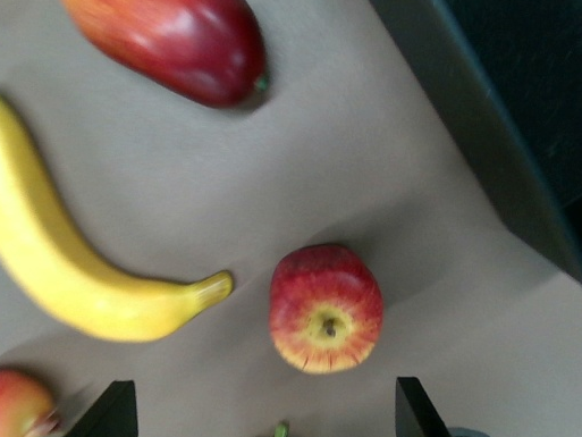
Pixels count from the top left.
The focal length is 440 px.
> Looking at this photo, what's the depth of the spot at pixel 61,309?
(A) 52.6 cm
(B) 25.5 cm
(B)
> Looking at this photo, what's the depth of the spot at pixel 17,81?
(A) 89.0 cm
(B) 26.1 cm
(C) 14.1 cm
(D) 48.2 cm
(B)
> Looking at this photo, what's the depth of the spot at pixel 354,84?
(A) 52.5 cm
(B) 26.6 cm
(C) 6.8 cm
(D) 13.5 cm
(B)
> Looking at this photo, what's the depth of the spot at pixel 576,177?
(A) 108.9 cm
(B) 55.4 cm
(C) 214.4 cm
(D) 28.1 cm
(D)
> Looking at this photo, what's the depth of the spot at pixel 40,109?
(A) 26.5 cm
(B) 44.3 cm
(A)
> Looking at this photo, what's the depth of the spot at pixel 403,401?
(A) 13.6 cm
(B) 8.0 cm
(A)
